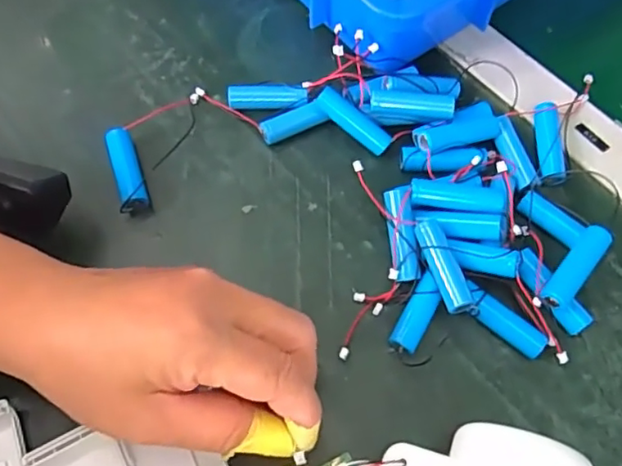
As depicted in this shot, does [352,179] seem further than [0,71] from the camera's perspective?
No

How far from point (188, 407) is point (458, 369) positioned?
14.1cm

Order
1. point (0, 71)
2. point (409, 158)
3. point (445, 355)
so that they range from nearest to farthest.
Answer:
point (445, 355) → point (409, 158) → point (0, 71)

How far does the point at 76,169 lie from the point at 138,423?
189 mm

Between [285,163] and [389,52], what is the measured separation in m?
0.092

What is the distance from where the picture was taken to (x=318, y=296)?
307 millimetres

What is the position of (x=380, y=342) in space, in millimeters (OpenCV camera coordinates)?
(36, 57, 297)

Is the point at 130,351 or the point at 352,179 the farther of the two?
the point at 352,179

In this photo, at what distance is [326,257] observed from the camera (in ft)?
1.040

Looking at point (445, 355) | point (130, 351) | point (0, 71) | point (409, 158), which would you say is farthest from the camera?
point (0, 71)

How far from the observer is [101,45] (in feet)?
1.224

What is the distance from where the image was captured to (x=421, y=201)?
1.010ft

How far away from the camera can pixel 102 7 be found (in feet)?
1.275

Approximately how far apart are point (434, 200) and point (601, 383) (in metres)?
0.127

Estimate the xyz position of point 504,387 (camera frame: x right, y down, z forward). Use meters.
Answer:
(0.099, 0.079, 0.289)

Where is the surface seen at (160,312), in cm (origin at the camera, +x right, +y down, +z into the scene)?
(-5.5, 2.9, 21.4)

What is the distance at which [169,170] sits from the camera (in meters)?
0.341

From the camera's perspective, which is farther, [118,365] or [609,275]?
[609,275]

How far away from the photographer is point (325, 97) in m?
0.336

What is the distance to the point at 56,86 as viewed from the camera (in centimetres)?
36.1

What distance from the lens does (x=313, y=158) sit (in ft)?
1.127

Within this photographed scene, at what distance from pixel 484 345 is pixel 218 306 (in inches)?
5.89

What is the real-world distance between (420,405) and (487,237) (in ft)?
0.309
